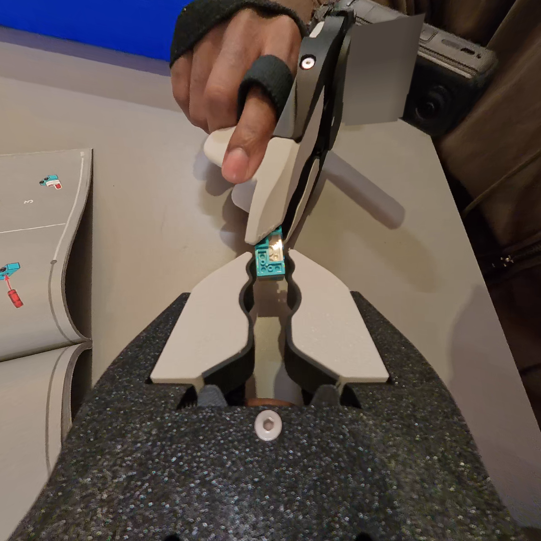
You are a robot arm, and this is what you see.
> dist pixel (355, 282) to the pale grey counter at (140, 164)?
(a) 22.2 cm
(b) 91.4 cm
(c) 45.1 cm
(a) 22.2 cm
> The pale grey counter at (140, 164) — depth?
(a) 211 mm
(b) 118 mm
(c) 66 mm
(a) 211 mm
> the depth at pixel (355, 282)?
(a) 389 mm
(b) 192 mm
(b) 192 mm
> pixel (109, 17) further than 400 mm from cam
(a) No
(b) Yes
(a) No
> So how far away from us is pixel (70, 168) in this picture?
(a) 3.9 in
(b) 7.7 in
(b) 7.7 in
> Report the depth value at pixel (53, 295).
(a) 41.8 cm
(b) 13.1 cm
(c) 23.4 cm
(b) 13.1 cm
